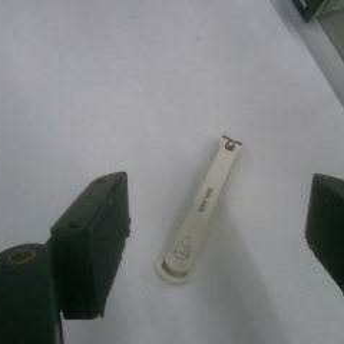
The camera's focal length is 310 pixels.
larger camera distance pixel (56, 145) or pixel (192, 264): pixel (56, 145)
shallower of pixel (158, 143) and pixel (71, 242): pixel (71, 242)
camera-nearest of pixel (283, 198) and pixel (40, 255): pixel (40, 255)
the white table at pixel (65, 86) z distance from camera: 166 mm
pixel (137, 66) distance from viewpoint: 170 mm
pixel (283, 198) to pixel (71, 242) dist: 115 mm
